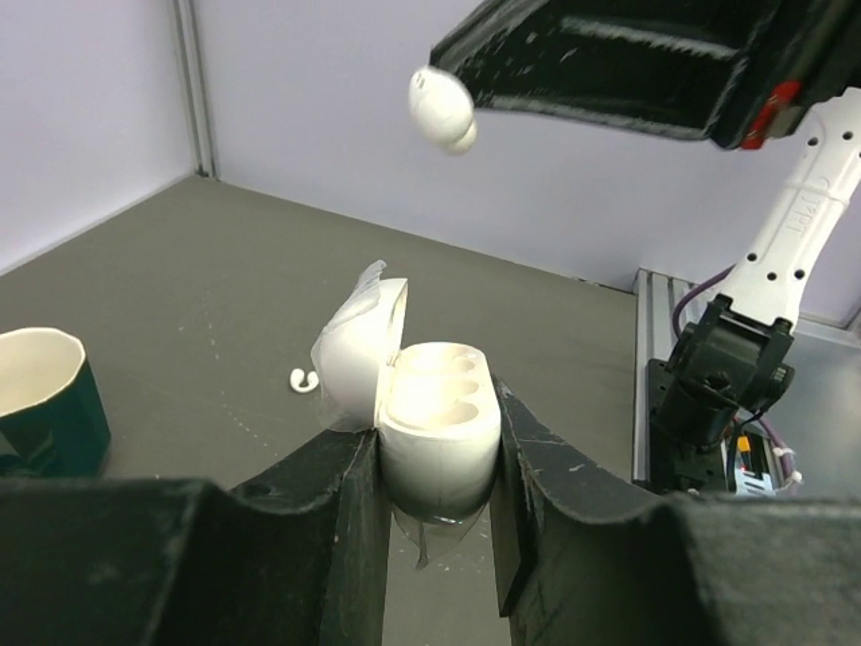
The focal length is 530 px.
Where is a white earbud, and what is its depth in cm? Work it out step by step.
Position in the image: (440, 101)
Endpoints: (417, 70), (469, 147)
Size in the image = √((469 - 417)² + (147 - 70)²) = 93 px
Real size ≈ 2.3 cm
Depth = focal length · real size / size in the image = 530 · 2.3 / 93 = 13.1 cm
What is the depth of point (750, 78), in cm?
14.0
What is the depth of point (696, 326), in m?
0.45
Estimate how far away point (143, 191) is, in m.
0.79
